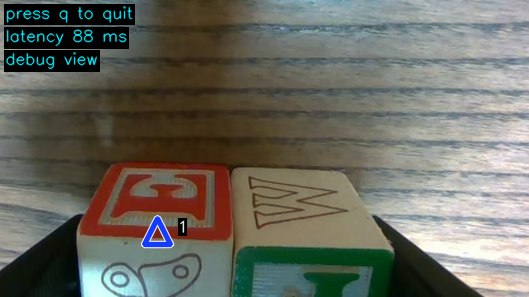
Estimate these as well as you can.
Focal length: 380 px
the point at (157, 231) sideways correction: left 10 millimeters
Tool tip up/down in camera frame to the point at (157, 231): up
